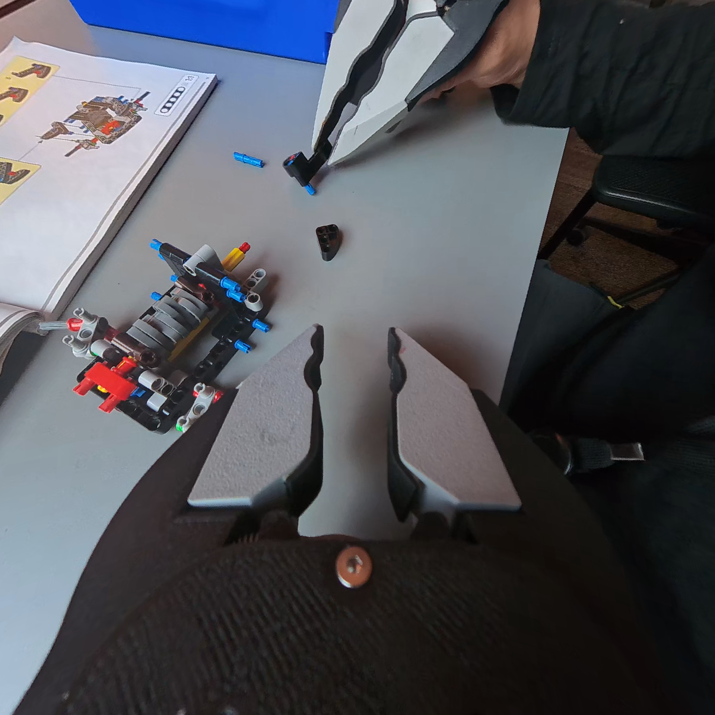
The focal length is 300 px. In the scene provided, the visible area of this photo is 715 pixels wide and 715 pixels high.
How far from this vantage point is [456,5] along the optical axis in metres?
0.172

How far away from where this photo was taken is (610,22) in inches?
8.54

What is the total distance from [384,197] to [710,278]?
201mm

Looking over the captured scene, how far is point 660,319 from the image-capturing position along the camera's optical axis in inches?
7.09

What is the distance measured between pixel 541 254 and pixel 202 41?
84.9 centimetres

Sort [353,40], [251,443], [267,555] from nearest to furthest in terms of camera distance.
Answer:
[267,555], [251,443], [353,40]

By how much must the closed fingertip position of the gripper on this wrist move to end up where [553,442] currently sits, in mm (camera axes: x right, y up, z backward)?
(112, -64, -19)

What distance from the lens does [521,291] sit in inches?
7.70

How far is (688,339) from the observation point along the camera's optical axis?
161mm

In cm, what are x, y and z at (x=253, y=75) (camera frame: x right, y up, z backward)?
(-9.9, 26.6, -28.3)

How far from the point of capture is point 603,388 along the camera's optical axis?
0.630 feet

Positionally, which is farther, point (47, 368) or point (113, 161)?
point (113, 161)

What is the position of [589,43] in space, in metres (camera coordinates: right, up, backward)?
(0.172, 0.233, -0.222)

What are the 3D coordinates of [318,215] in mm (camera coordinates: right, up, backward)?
(-28, 103, -218)

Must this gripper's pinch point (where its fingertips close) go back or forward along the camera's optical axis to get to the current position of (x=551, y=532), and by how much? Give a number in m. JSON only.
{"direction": "back", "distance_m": 0.094}

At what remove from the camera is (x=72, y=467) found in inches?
5.84

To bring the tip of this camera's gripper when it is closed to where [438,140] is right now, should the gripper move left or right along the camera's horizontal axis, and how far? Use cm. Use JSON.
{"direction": "right", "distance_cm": 6.8}

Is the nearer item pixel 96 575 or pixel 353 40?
pixel 96 575

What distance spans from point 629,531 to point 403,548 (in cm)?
16.4

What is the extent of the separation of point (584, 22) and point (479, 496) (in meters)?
0.342

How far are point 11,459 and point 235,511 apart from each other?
171mm

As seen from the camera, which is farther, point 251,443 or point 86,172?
point 86,172

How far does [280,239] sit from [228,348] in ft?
0.293

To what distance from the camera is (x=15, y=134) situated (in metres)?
0.237

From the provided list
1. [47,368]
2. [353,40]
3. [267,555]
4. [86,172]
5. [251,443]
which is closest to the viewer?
[267,555]

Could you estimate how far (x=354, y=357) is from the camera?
0.176 metres

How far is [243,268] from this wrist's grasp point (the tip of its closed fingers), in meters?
0.098
